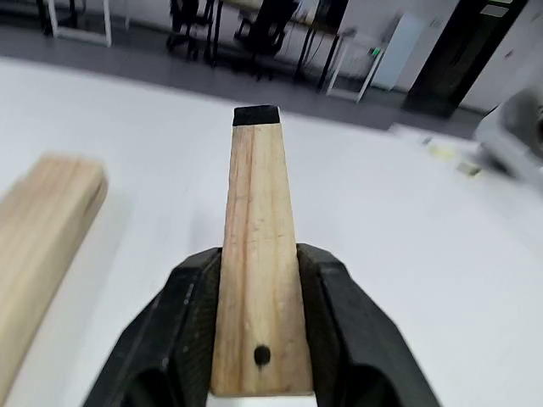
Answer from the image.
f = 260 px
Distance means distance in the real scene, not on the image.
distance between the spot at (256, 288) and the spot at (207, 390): 3.0 centimetres.
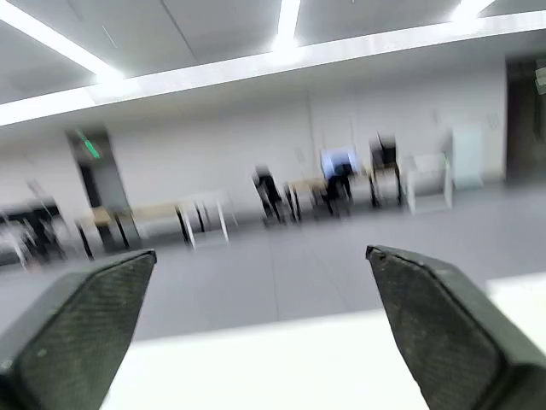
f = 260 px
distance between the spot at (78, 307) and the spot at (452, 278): 9.1 centimetres.
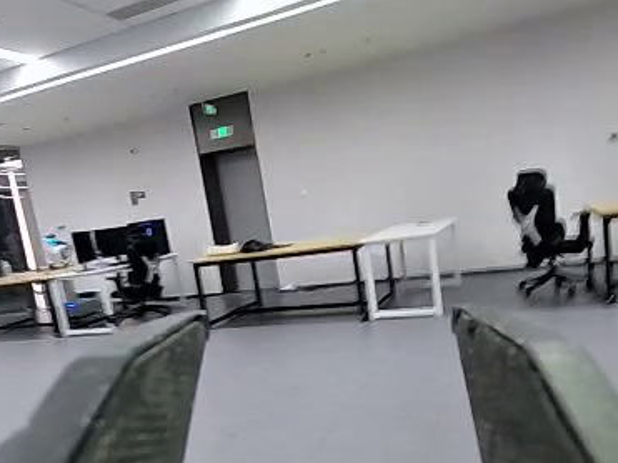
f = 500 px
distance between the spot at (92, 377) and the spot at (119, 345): 0.9 centimetres.
